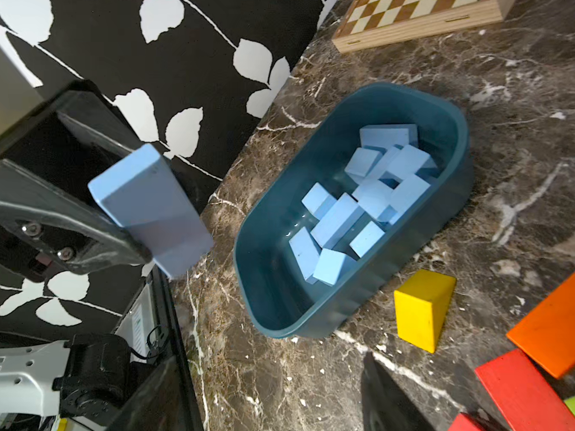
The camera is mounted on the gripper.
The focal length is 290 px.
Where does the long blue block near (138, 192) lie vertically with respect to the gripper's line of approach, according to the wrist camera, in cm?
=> Up by 4.3 cm
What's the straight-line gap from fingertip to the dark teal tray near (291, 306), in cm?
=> 23.8 cm
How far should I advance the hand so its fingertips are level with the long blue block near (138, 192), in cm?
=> 4.0 cm
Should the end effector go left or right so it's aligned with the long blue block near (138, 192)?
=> Left
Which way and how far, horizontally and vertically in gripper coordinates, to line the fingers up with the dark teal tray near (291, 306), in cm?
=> Right by 3.0 cm, down by 14.9 cm
